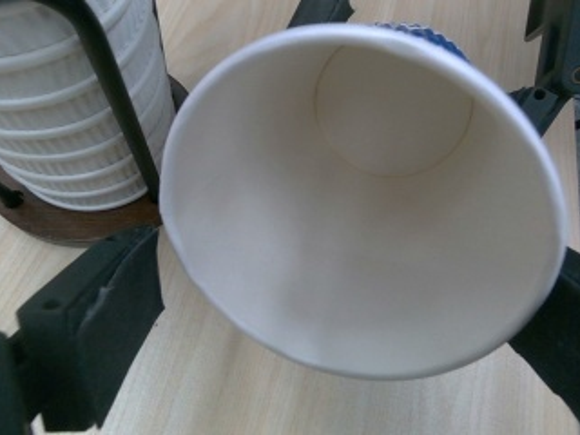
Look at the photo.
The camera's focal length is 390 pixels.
[request] Estimate how far from the lens the spot at pixel (176, 55) is. Report lengths in millimetres.
[reply] 235mm.
[request] Give me the depth of the spot at pixel (6, 191). Report lengths in millimetres.
[reply] 166mm.
[request] Is the distance from the camera to the spot at pixel (377, 367) smaller than the distance from the camera to the spot at pixel (71, 165)? Return a boolean.
[reply] True
[request] At what distance from the camera does the spot at pixel (376, 350) appear in millimetres?
[reply] 88mm.
[request] What's the camera depth reading for the spot at pixel (426, 401) in millimetres?
[reply] 179mm.
[request] Depth estimate for the spot at pixel (38, 254), please. Report lengths in millimetres.
[reply] 178mm.
[request] Taking depth into account, what's the distance between the spot at pixel (176, 55) and the spot at pixel (377, 367) in millimetres?
[reply] 217mm.
